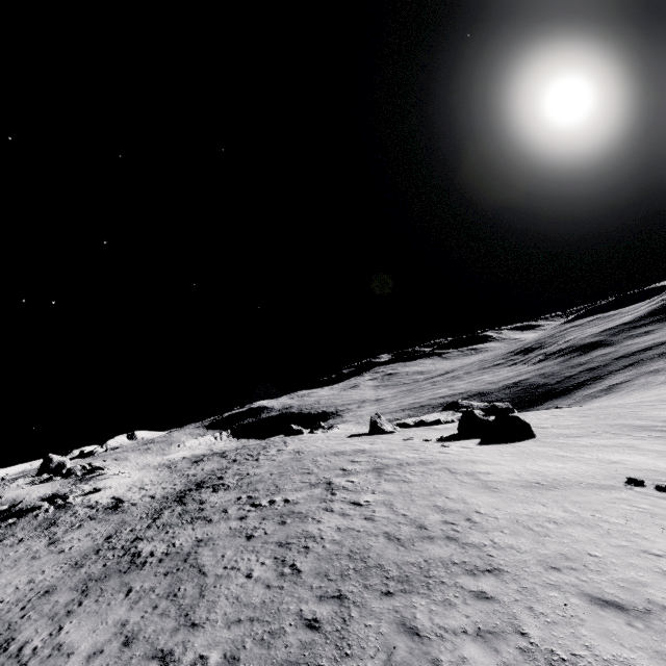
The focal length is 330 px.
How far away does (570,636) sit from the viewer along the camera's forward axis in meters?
6.21

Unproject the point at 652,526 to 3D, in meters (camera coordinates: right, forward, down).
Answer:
(9.41, 9.80, 5.68)

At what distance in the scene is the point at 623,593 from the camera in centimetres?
708

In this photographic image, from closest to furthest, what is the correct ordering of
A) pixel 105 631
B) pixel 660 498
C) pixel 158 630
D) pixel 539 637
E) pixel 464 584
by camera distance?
pixel 539 637 < pixel 464 584 < pixel 158 630 < pixel 105 631 < pixel 660 498

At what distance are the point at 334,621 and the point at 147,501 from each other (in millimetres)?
28827

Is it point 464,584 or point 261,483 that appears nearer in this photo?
point 464,584

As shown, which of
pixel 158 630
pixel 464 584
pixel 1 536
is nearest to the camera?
pixel 464 584

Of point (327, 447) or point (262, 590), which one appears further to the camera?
point (327, 447)

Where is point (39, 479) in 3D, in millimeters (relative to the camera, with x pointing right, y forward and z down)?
(-37023, 41938, 18413)

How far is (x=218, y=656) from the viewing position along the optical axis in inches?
310

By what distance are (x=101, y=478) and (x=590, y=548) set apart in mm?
51072

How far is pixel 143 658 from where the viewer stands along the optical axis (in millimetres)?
8492

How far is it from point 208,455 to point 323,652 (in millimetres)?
48508

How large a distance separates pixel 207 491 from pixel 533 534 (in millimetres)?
23884

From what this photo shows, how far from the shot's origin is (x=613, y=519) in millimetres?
10422

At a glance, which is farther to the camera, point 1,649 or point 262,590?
point 1,649

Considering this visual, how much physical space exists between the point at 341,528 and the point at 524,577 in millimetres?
6934

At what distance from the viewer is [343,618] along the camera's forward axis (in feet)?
26.5

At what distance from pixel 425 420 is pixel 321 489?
31.3 meters

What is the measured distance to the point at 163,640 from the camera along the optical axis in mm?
8984

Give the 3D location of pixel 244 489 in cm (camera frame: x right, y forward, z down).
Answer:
(-632, 2366, 1113)

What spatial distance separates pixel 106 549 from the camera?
18938mm

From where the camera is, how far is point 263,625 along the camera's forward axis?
8516 mm
